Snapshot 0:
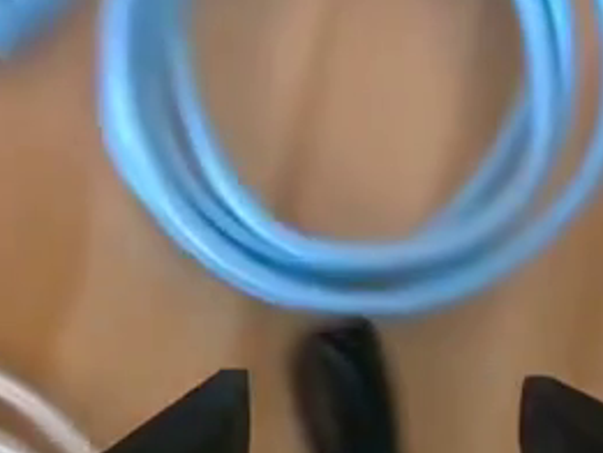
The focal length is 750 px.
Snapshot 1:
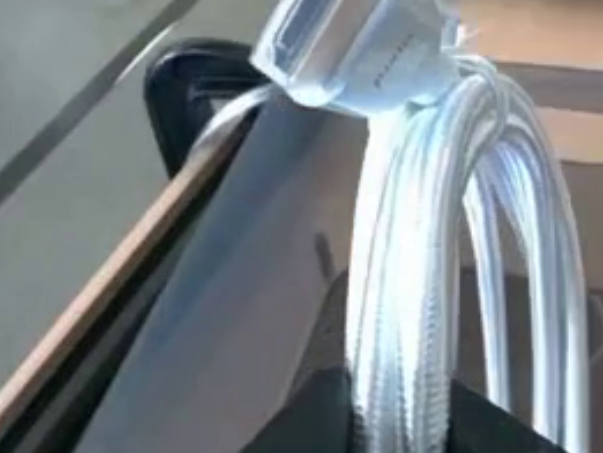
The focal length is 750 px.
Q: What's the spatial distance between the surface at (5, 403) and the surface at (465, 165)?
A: Approx. 19.4 cm.
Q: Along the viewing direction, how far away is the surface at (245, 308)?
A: Approx. 25.9 cm.
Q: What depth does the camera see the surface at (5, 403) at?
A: Approx. 24.3 cm.
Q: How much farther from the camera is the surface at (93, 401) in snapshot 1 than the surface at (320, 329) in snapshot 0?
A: 4.1 cm.
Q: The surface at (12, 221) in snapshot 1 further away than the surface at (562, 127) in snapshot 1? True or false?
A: True.
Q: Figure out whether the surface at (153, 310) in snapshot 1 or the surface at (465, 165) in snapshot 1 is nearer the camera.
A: The surface at (465, 165) in snapshot 1.
